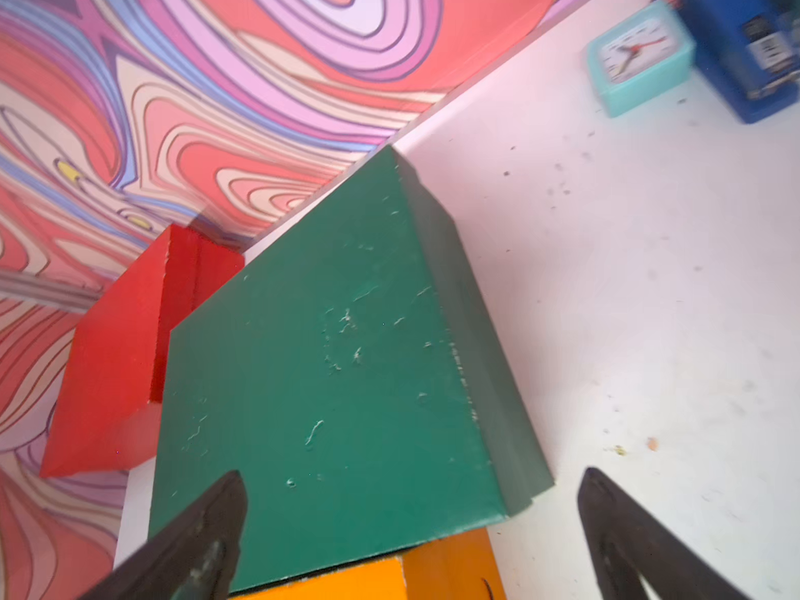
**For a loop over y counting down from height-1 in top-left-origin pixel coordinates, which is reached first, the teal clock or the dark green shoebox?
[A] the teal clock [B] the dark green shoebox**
[B] the dark green shoebox

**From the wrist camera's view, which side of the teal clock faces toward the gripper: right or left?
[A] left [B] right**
[A] left

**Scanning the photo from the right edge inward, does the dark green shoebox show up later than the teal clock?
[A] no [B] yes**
[B] yes

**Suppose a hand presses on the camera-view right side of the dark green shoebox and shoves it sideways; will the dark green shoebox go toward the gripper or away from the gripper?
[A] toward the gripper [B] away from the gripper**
[B] away from the gripper

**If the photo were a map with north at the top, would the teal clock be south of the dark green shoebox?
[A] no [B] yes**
[A] no

